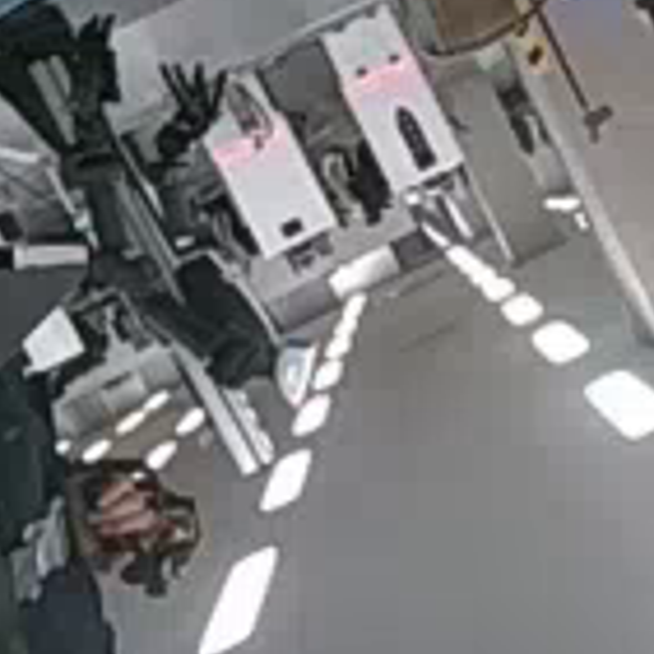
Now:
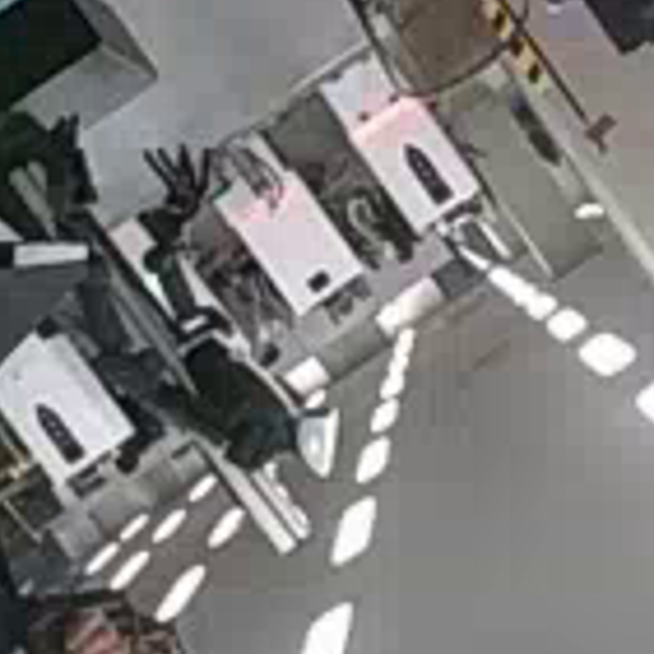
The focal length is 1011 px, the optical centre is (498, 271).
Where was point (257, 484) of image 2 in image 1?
[229, 403]
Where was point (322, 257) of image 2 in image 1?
[299, 204]
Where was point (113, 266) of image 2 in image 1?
[121, 170]
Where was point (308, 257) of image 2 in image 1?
[285, 202]
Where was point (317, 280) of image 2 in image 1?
[290, 226]
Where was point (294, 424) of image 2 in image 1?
[275, 351]
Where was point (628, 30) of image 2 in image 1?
out of view
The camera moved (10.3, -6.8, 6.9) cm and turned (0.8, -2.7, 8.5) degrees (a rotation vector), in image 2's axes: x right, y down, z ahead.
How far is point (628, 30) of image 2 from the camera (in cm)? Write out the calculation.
Same point in image 1: out of view, so can't triangulate
Estimated depth ≈ 169.2 cm
